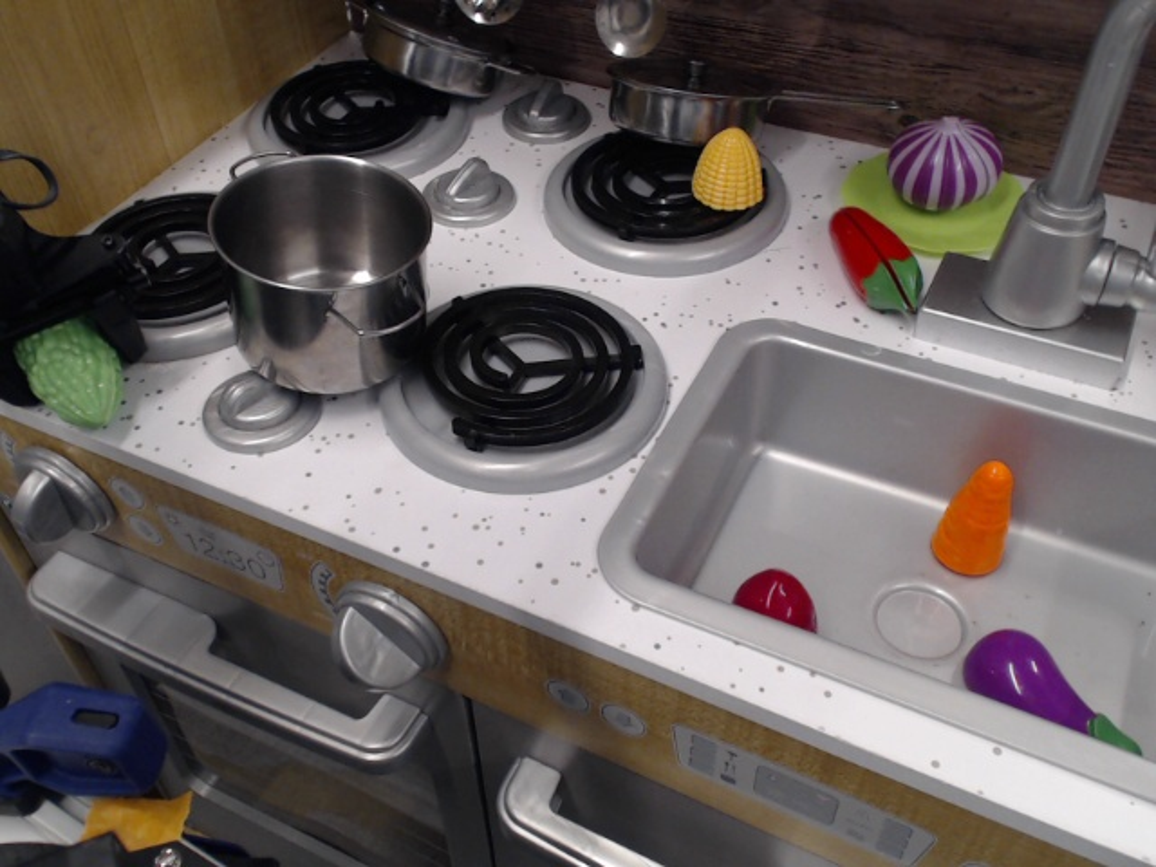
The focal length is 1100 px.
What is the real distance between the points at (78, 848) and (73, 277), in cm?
31.2
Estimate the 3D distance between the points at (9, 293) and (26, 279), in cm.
1.0
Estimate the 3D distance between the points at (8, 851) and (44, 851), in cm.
6.0
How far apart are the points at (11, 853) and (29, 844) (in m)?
0.004
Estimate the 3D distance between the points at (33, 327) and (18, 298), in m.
0.03
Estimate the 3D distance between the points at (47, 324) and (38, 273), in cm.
2.9
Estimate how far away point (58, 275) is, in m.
0.47
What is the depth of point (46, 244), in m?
0.47
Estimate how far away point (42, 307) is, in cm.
48.3
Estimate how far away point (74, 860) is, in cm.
21.2
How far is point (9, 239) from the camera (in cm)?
44.8
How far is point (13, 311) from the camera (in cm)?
46.1
